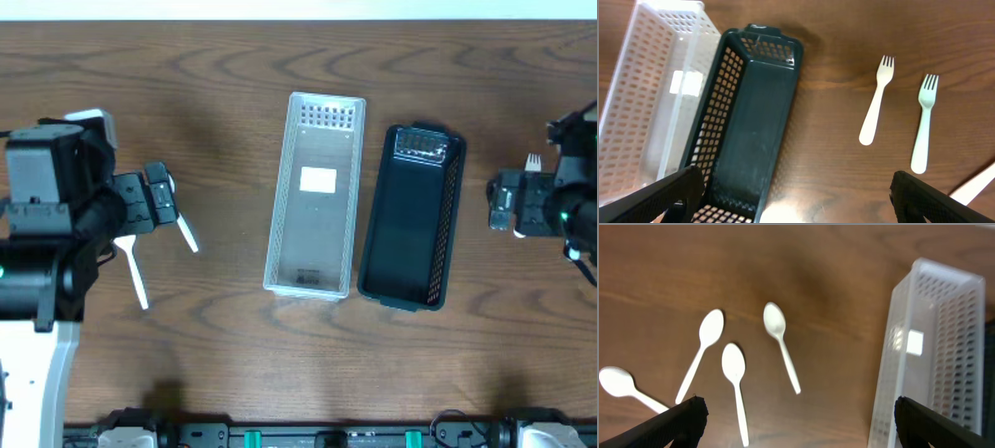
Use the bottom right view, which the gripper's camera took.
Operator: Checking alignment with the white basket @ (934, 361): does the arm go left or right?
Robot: Right
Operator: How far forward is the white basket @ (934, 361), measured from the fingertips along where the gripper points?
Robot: Around 10.4 inches
